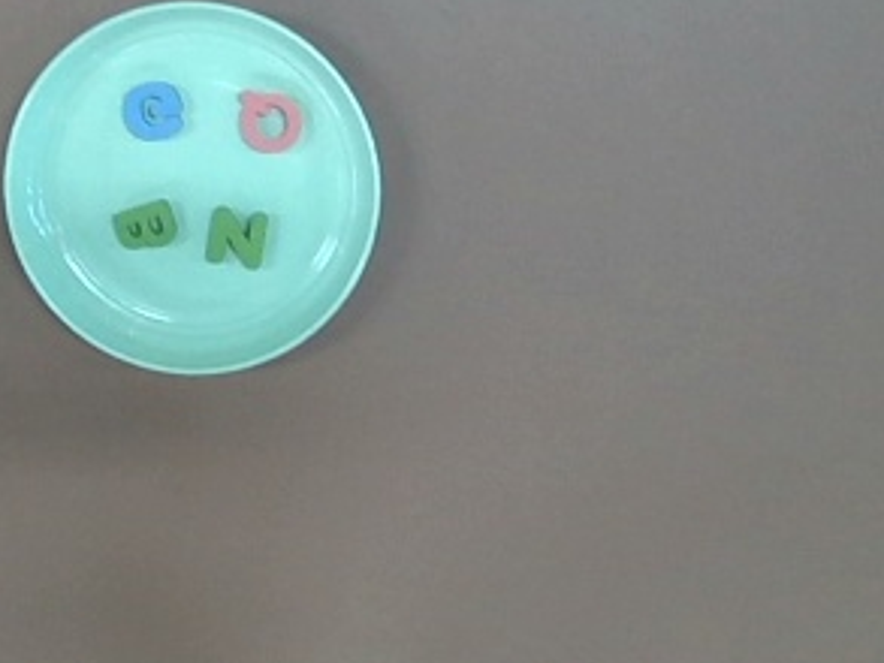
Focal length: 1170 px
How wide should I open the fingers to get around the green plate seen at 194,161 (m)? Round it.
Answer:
Approx. 0.20 m.
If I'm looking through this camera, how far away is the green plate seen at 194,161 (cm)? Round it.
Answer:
Approx. 63 cm.
